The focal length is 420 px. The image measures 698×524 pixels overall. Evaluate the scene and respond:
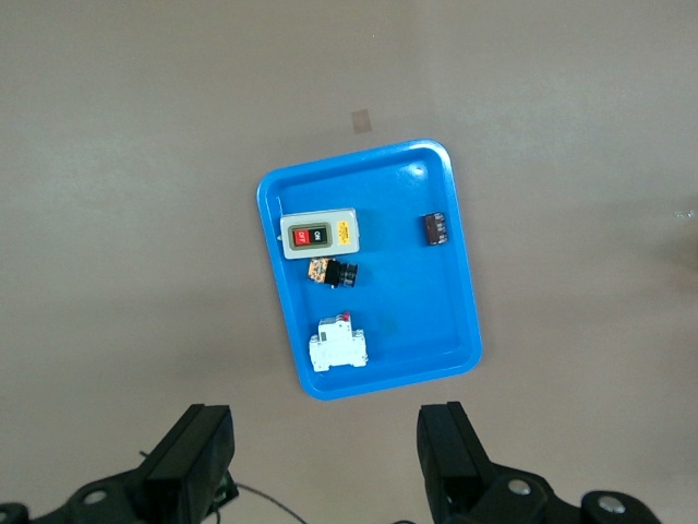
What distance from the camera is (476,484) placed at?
135 mm

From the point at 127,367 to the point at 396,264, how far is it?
0.433m

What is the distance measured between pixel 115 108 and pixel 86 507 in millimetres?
603

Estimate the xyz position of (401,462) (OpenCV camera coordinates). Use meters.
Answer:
(0.077, 0.304, 0.656)

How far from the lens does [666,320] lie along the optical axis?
2.037ft

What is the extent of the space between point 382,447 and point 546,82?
57.9cm

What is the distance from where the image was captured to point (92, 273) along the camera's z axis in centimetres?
61.3

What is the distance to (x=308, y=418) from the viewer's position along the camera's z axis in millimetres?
645

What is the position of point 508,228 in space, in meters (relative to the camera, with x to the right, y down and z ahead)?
(0.223, -0.054, 0.602)

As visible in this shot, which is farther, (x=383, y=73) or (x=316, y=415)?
(x=316, y=415)

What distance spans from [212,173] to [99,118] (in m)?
0.171

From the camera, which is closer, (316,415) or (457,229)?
(457,229)

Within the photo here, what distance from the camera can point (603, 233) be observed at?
602mm

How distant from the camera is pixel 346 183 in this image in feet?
1.943

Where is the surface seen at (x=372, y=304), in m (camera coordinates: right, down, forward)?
(0.029, 0.054, 0.618)

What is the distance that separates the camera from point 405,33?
564 millimetres

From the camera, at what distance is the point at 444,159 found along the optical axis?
1.842 feet

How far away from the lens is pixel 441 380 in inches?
25.02

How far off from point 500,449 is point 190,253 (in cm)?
55.5

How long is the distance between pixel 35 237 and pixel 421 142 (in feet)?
1.856

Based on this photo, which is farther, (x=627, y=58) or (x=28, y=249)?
(x=28, y=249)
